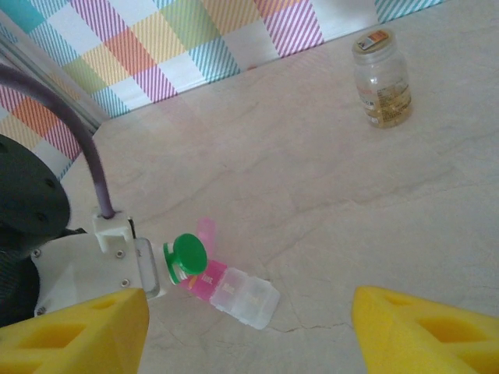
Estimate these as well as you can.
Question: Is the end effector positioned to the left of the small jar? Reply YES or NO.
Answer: YES.

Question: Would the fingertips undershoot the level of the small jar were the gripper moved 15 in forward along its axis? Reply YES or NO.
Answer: NO.

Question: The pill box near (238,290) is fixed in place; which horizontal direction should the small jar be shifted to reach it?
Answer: left

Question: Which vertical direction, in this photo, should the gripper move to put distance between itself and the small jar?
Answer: down

